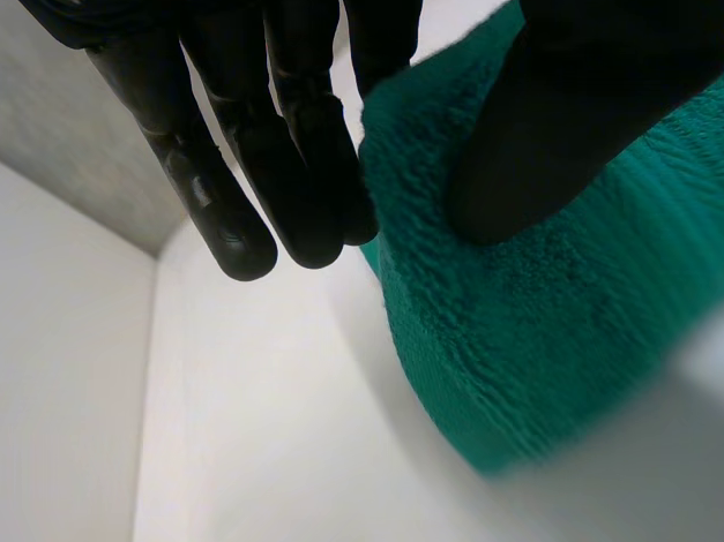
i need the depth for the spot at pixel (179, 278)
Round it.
Depth: 58 cm.
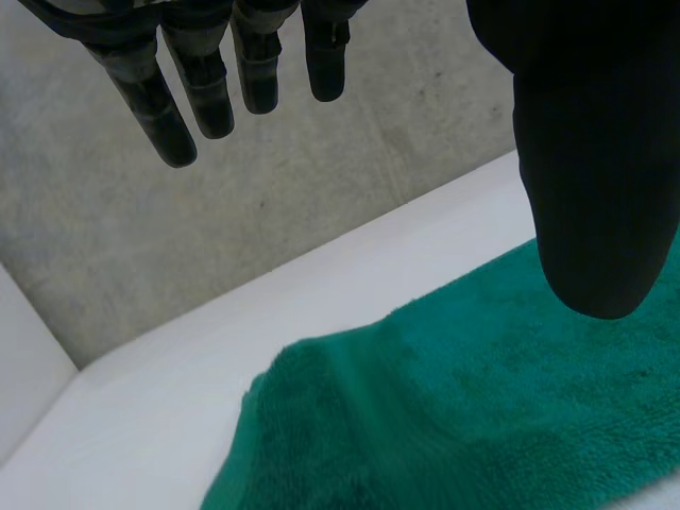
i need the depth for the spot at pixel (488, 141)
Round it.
Depth: 72 cm.
